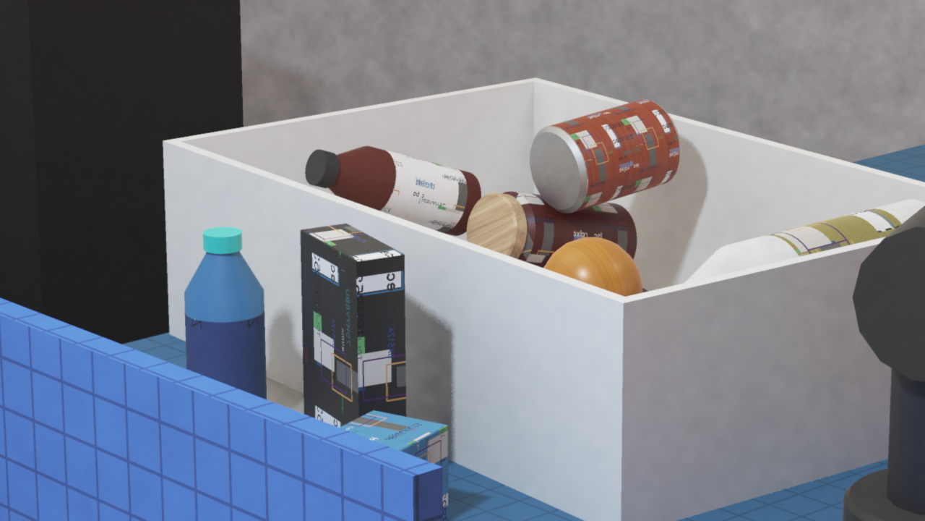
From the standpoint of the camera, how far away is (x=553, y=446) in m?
2.06

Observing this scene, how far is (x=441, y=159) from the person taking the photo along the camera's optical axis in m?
2.61

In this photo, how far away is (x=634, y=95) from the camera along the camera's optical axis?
550.4 centimetres

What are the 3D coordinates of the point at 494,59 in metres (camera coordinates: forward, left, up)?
(5.580, -0.062, 0.386)

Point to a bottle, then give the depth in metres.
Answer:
(398, 186), 2.386 metres

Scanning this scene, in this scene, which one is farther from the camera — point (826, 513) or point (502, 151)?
point (502, 151)

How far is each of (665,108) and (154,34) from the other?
1374 millimetres

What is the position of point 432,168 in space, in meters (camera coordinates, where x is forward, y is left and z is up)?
(2.416, 0.025, 0.076)

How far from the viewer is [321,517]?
5.026ft

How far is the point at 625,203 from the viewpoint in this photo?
257.5 centimetres

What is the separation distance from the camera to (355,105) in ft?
18.72

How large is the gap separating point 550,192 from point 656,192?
16.4cm

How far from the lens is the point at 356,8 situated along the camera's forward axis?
5650 mm

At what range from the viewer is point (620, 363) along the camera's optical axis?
1.99 meters

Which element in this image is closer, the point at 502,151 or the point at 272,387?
the point at 272,387

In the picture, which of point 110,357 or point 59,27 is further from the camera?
point 59,27

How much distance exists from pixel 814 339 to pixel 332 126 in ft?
1.94

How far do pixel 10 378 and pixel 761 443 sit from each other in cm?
59.8
